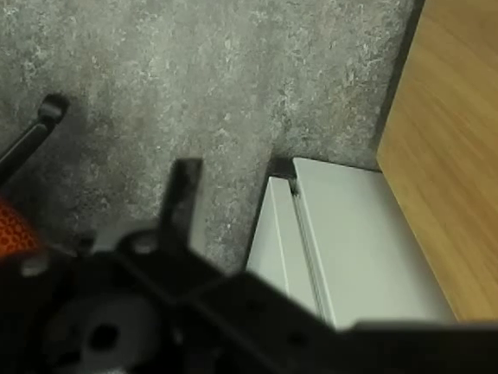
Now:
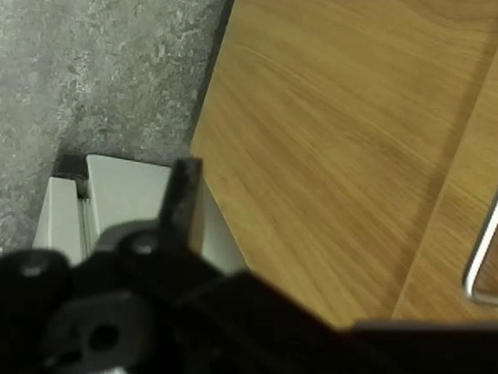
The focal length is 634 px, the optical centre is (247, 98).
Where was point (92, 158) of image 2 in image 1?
[297, 160]
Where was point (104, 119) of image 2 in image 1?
[305, 129]
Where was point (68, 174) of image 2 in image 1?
[282, 174]
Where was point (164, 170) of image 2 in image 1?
[354, 171]
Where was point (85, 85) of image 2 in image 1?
[291, 104]
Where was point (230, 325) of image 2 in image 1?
on the gripper
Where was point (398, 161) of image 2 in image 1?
out of view
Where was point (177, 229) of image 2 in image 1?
on the gripper
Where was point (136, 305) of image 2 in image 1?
on the gripper
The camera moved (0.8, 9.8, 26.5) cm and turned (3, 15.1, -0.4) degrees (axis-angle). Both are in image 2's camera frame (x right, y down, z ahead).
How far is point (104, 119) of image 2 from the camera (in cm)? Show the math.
Same point in image 1: (305, 129)
Lens distortion: small
Without the rotation = (305, 129) rotated by (-3, -15.1, 0.4) degrees = (136, 163)
Shift in y = 163 - 119 = 44 px
Pixels from centre = 163 - 98 = 65 px
Depth = (focal length × move down - pixels from centre × move ahead) / shift = (634 × 9.8 - 65 × 26.5) / 44 = (6213.2 - 1722.5) / 44 = 4490.7 / 44 = 102.1 cm
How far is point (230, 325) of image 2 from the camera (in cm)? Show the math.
Same point in image 1: it moves with the camera, so can't triangulate
Estimated depth ≈ 8.8 cm
